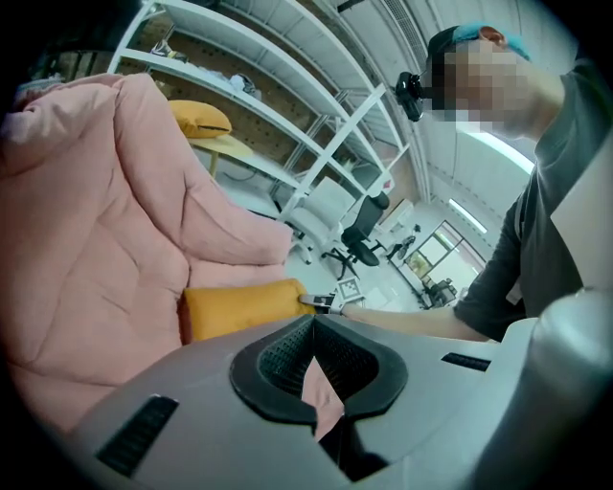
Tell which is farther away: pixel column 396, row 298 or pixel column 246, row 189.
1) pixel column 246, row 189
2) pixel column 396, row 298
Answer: 2)
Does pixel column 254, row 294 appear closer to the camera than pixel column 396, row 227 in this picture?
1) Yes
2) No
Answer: 1)
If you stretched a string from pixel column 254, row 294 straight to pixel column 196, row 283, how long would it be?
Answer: 0.6 ft
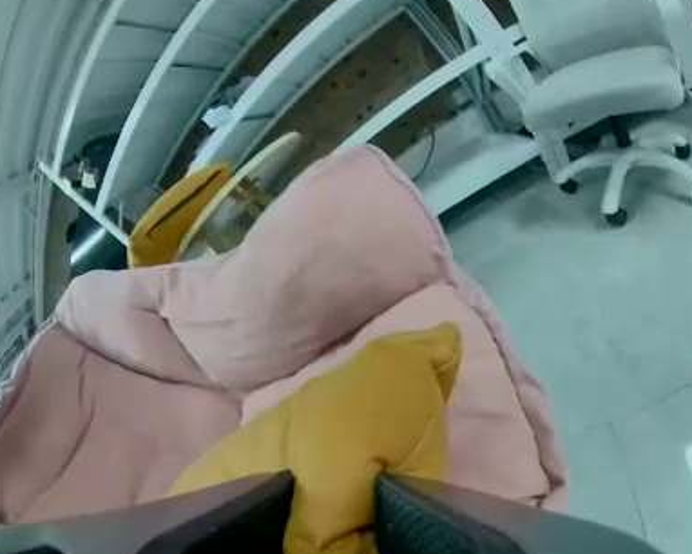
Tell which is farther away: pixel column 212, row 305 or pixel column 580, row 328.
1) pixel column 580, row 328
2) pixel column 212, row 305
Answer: 1)
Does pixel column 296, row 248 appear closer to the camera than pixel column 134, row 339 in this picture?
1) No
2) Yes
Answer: 2)
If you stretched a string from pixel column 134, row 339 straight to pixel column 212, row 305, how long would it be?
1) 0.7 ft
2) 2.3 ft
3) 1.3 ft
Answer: 1)
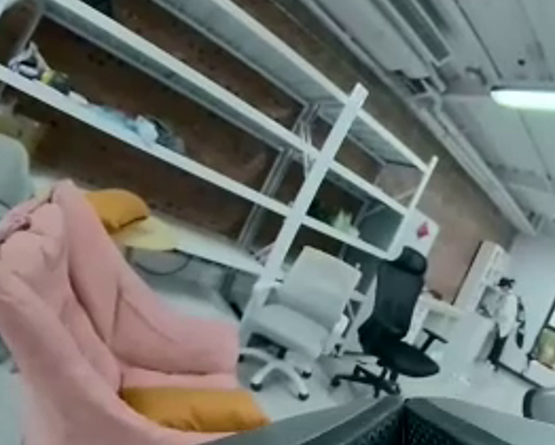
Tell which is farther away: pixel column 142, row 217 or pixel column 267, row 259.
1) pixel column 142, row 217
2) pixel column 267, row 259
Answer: 2)
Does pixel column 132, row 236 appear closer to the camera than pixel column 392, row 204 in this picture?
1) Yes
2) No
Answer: 1)
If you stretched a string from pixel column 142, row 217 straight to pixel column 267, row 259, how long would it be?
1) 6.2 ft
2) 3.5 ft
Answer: 2)
